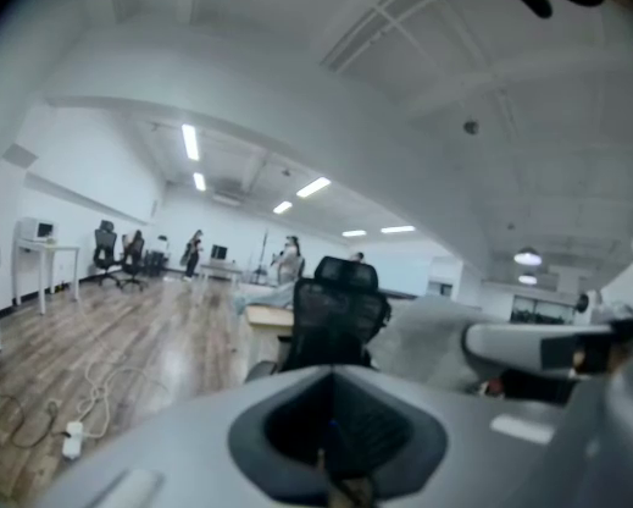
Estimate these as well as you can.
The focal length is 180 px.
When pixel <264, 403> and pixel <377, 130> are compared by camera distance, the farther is pixel <377, 130>.
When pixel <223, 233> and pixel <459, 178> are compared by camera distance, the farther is pixel <223, 233>.
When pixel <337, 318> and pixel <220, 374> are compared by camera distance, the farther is pixel <220, 374>.
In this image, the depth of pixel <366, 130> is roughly 6.8 ft.
